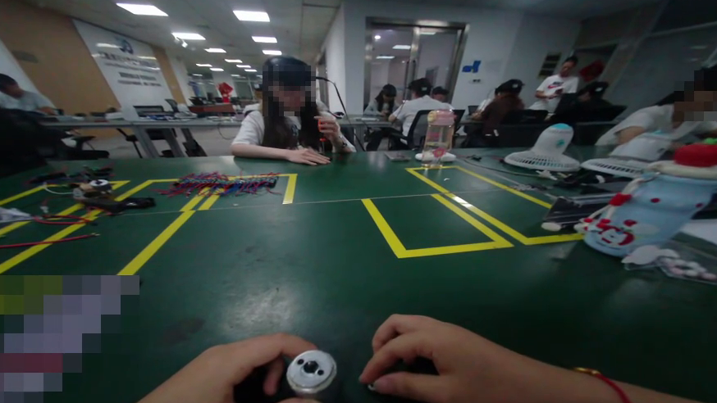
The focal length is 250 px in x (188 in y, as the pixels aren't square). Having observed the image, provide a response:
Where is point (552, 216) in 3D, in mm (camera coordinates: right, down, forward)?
(354, 37, 463)

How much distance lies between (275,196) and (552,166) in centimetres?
86.3

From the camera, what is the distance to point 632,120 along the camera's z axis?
53.82 inches

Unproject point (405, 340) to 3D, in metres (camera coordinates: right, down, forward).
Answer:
(0.036, 0.142, 0.176)

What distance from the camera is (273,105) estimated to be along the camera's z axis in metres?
1.15

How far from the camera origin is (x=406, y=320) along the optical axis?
20.1 centimetres

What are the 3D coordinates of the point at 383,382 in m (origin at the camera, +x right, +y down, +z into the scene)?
(0.018, 0.180, 0.166)

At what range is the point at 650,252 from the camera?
0.33 m

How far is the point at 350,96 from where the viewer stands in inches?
204.42

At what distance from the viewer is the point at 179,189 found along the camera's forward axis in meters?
0.65

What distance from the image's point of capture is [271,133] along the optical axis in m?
1.16

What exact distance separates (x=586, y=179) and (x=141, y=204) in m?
1.08

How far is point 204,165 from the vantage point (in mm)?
3249

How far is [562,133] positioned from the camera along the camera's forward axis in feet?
2.73

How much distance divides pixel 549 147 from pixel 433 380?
0.99m
